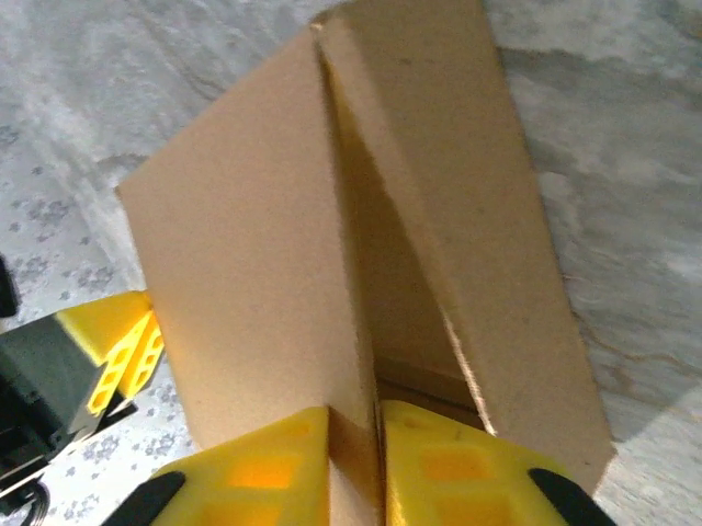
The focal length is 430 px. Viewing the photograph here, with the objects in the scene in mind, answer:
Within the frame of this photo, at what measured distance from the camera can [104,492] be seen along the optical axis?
66.5cm

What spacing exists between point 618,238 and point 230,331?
109 millimetres

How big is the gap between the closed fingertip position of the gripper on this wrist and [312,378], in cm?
1.4

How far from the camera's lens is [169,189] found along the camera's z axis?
6.00 inches

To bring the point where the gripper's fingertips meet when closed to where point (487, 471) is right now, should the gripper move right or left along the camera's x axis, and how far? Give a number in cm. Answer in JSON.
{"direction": "right", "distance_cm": 2.0}

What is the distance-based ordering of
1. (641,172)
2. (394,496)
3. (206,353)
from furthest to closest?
(206,353) → (641,172) → (394,496)

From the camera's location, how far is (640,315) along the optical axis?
10.2 cm

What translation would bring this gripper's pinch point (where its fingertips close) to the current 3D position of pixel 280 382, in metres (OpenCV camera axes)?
(-0.020, -0.005, 0.017)

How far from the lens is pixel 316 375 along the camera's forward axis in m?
0.09

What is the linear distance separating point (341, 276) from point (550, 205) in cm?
5.9

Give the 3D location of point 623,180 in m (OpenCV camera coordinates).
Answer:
(0.057, -0.017, 0.089)

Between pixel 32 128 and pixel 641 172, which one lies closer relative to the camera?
pixel 641 172

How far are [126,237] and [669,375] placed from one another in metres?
0.50

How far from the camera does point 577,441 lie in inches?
4.37

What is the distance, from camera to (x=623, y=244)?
0.315 ft

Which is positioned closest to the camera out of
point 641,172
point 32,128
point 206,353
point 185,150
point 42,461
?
point 641,172

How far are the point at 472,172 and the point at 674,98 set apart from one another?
0.04 m

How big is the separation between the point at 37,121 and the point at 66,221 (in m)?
0.19

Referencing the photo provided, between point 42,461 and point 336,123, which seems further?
point 42,461

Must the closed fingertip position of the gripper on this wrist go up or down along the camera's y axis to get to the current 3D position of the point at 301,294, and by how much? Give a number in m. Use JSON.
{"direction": "up", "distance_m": 0.029}

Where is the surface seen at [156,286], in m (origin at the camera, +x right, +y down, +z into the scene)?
(-0.098, 0.012, 0.214)

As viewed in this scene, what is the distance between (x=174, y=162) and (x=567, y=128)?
0.380ft

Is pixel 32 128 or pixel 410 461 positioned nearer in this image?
pixel 410 461

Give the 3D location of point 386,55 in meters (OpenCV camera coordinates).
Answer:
(0.006, -0.034, 0.069)

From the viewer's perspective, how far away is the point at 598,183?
0.304 feet

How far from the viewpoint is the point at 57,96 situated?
0.37 metres

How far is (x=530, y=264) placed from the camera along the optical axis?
0.10m
